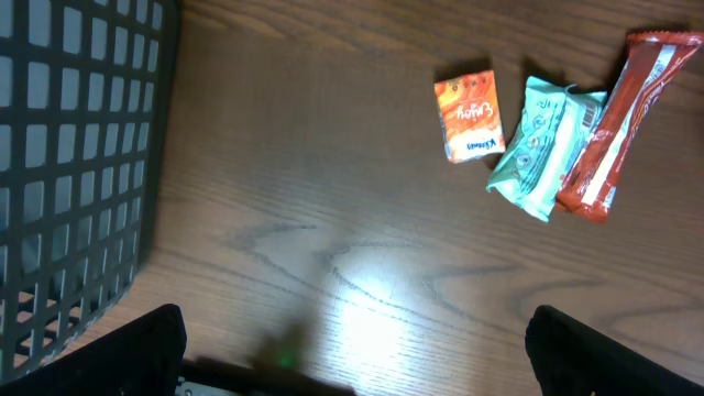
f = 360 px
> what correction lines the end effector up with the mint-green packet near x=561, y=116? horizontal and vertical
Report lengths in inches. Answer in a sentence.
You point straight at the mint-green packet near x=561, y=116 after moving 6.9 in right and 0.1 in up.
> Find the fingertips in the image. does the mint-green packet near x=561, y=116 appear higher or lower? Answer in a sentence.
In the image, the mint-green packet near x=561, y=116 appears higher than the fingertips.
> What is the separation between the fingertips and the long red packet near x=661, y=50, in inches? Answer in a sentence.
The distance separating the long red packet near x=661, y=50 from the fingertips is 14.4 in.
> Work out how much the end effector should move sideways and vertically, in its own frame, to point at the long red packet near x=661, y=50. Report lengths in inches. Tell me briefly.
It's 10.2 in right and 2.1 in up.
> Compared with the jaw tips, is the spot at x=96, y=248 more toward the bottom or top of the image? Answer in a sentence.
The spot at x=96, y=248 is closer to the top edge than the jaw tips.
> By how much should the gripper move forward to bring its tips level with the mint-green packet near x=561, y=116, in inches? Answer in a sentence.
Counting only the direction the gripper points, the mint-green packet near x=561, y=116 is ahead of the jaw tips by 9.1 in.
